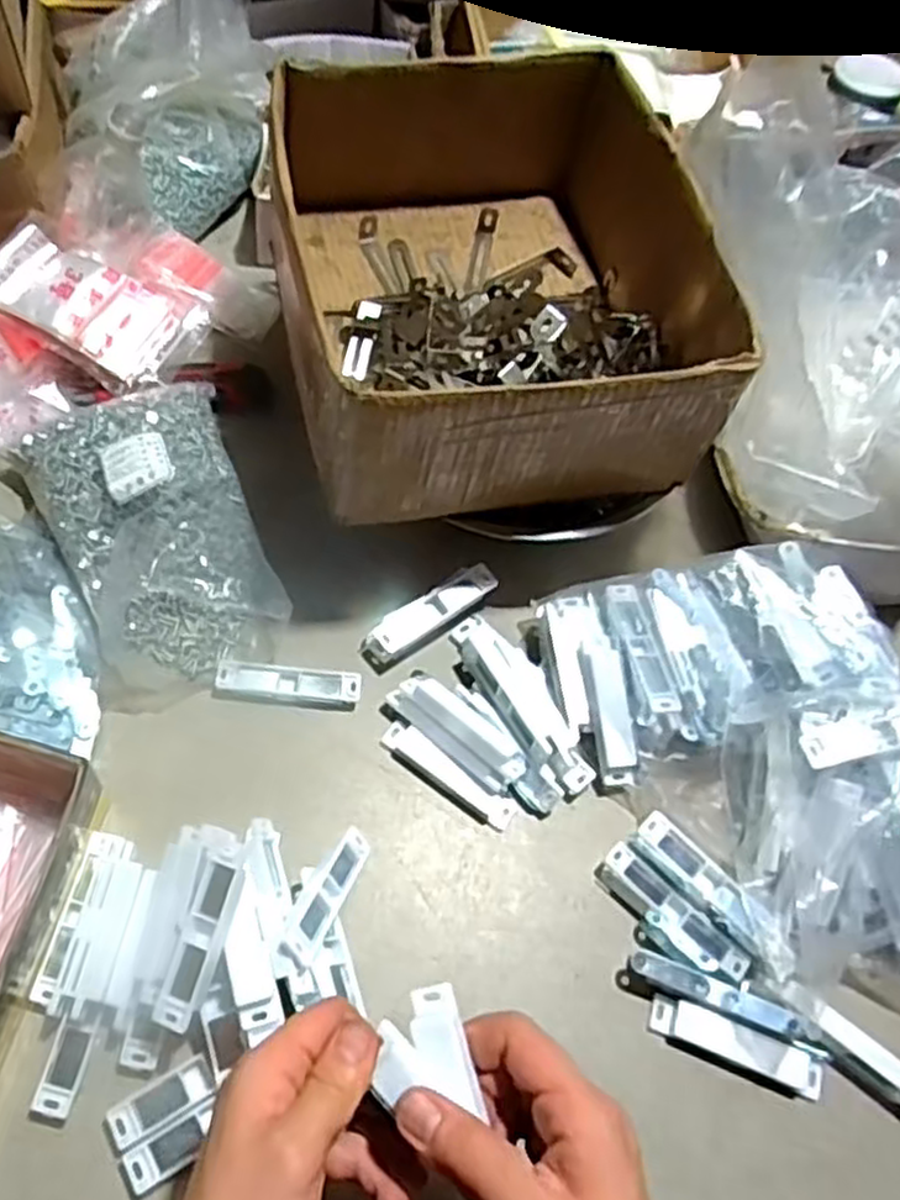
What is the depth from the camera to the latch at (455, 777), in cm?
55.5
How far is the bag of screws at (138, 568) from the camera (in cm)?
60.1
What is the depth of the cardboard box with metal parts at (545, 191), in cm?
59.2
